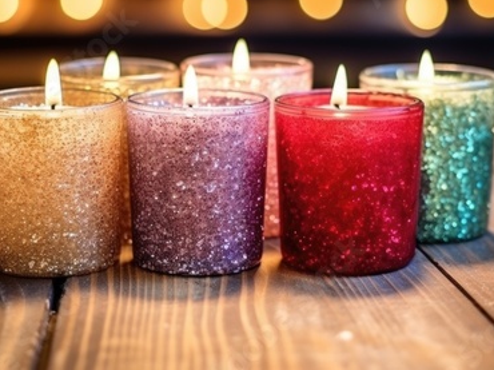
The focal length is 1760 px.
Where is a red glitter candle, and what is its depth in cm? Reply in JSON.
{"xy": [349, 180], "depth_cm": 77.9}
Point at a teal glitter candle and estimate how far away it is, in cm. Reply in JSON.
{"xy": [450, 143], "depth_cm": 83.9}
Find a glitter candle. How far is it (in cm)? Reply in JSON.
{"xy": [259, 82], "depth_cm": 85.6}
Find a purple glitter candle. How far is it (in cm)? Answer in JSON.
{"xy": [198, 180], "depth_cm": 77.4}
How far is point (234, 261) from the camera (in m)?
0.784
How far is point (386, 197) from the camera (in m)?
0.785
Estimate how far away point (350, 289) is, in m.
0.763
